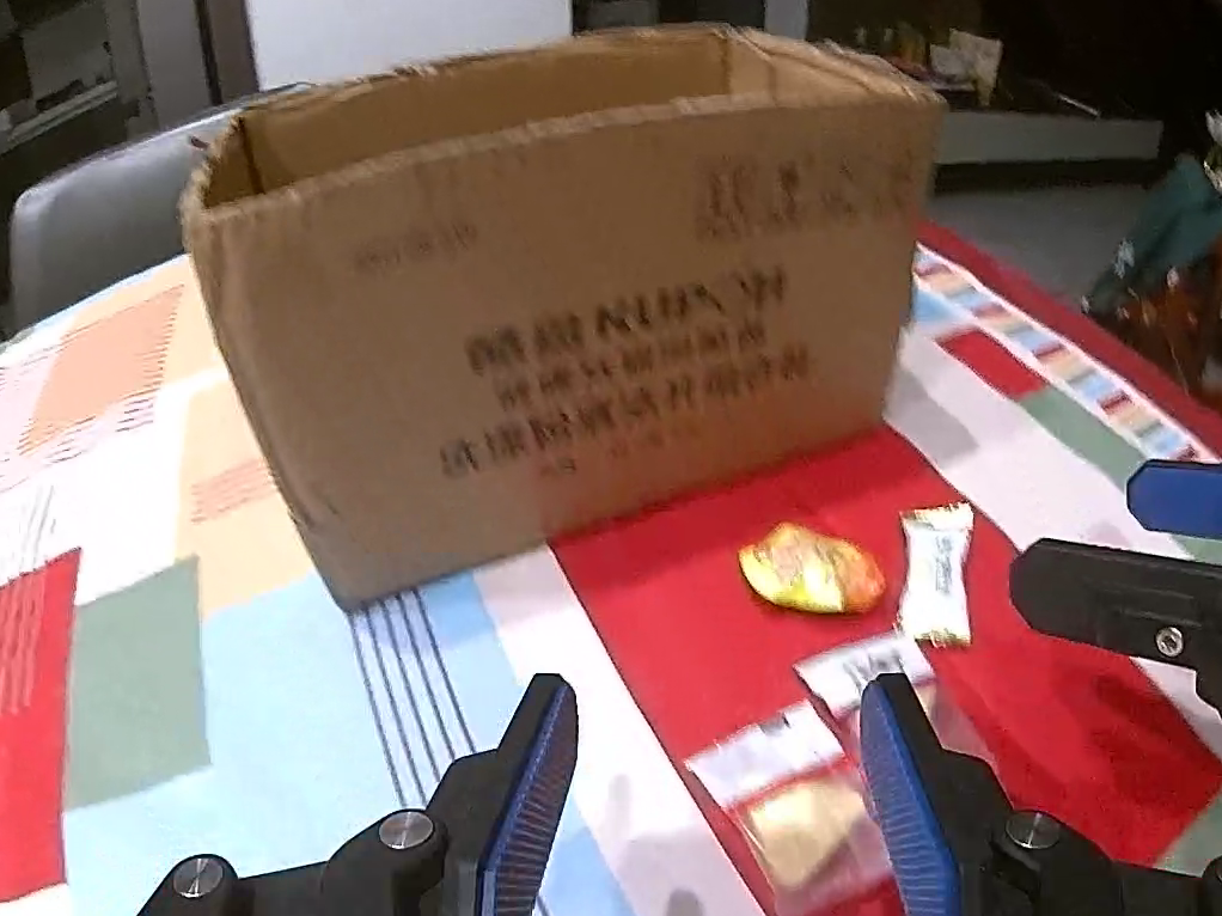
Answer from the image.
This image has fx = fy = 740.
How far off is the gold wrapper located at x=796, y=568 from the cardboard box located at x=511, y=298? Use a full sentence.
The Euclidean distance from the cardboard box located at x=511, y=298 to the gold wrapper located at x=796, y=568 measures 0.122 meters.
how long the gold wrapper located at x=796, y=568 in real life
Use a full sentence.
The longest side of the gold wrapper located at x=796, y=568 is approximately 0.048 meters.
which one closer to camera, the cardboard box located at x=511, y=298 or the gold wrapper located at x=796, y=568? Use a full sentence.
Of the cardboard box located at x=511, y=298 and the gold wrapper located at x=796, y=568, the lower depth value goes to the cardboard box.
